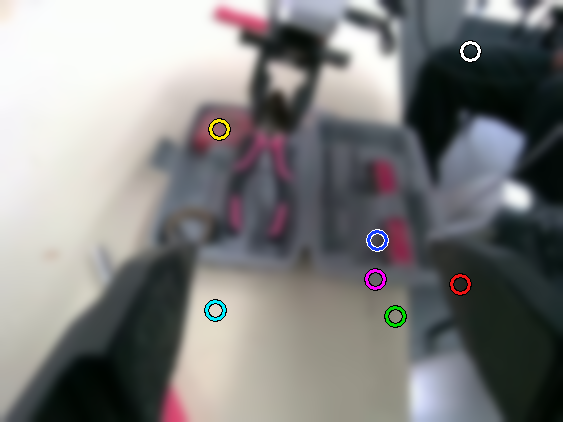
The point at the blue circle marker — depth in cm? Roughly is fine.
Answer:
29
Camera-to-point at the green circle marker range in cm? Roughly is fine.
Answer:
26
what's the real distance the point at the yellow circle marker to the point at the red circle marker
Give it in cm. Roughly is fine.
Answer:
30
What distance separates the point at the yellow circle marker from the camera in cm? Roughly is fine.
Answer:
35
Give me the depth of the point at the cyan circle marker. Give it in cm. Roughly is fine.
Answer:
26
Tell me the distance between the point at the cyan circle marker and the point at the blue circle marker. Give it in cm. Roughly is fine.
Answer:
14
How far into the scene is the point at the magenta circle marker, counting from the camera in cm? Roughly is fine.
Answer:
27
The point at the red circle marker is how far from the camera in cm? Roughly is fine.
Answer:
9
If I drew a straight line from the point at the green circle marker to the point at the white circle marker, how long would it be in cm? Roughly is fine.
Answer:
96
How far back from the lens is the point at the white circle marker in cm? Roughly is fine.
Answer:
95
